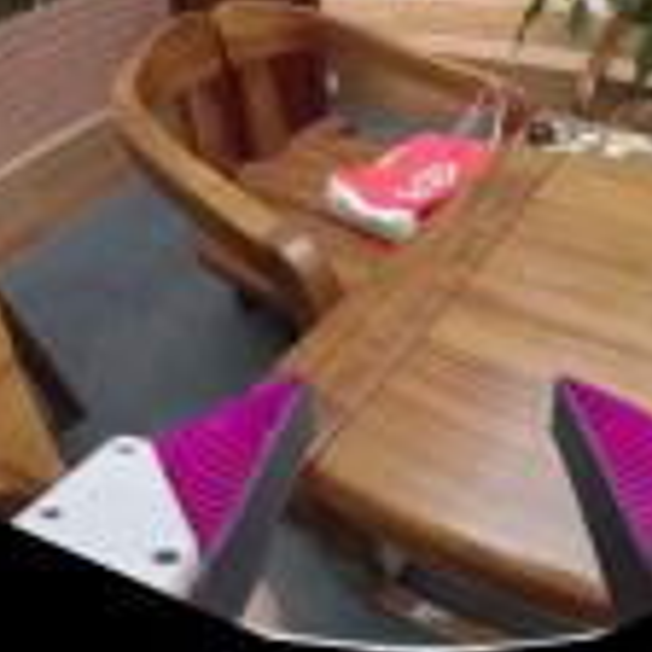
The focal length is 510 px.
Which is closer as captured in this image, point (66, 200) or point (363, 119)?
point (66, 200)

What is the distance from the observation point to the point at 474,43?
174.7 centimetres

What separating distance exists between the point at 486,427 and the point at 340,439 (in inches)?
4.17

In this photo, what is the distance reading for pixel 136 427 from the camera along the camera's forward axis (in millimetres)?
1141

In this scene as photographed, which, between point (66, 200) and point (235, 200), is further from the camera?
point (66, 200)

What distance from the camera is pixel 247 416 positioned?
0.14m

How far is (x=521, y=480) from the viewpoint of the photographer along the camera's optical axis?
32.1 cm

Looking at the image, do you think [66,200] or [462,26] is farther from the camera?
[462,26]

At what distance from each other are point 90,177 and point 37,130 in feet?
0.99

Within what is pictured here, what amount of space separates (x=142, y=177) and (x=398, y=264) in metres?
1.84

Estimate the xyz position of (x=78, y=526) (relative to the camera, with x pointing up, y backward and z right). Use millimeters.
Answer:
(-42, -82, -49)

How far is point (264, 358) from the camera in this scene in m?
1.26

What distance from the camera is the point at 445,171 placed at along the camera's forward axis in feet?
2.83

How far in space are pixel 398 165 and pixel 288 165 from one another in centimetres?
27.7

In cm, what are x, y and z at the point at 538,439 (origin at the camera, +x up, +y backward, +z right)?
(-8.8, -34.0, 14.6)

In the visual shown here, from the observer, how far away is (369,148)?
109.8 cm

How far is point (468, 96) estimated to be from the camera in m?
0.91

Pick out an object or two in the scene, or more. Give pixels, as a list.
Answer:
- wooden bench [433, 32]
